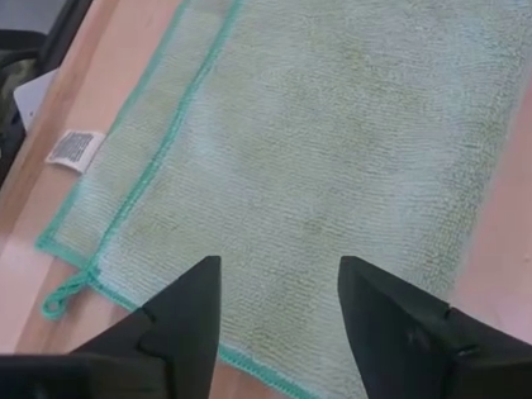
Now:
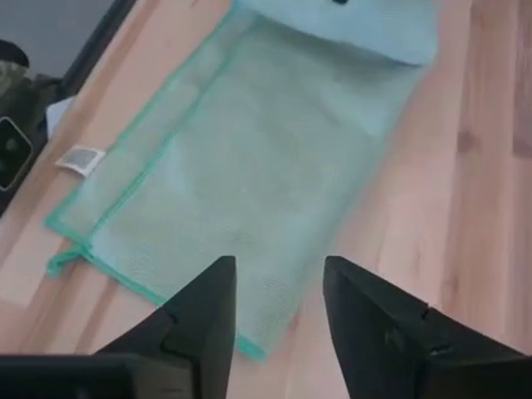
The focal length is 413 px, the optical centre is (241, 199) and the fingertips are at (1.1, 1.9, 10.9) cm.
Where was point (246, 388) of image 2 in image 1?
out of view
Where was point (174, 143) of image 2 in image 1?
[197, 100]
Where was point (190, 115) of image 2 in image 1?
[214, 55]
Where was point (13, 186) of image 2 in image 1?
out of view
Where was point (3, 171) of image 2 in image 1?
out of view
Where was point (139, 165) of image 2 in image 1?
[153, 142]
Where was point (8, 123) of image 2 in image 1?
out of view
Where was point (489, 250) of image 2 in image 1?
out of view
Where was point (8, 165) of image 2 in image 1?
out of view
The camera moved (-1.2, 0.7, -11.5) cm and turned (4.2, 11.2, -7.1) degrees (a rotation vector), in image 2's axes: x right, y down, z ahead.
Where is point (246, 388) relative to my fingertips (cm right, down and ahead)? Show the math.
Same point in image 1: out of view, so can't triangulate
Estimated depth ≈ 25.5 cm
Right of the camera = (x − centre x) × depth ÷ focal length = (246 − 241) × 25.5 ÷ 413 = 0.3 cm
Down from the camera = (y − centre y) × depth ÷ focal length = (388 − 199) × 25.5 ÷ 413 = 11.7 cm
Offset = (right, down, depth) − fingertips = (0.3, 11.7, 25.5) − (1.1, 1.9, 10.9) = (-0.8, 9.8, 14.6) cm
Would closing now pinch that exact spot? no
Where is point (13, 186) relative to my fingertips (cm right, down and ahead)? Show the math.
Same point in image 1: out of view, so can't triangulate
Estimated depth ≈ 30.7 cm
Right of the camera ≈ -17.1 cm
Down from the camera ≈ -0.9 cm
Offset = (right, down, depth) − fingertips = (-17.1, -0.9, 30.7) − (1.1, 1.9, 10.9) = (-18.2, -2.8, 19.8) cm
Would closing now pinch that exact spot? no
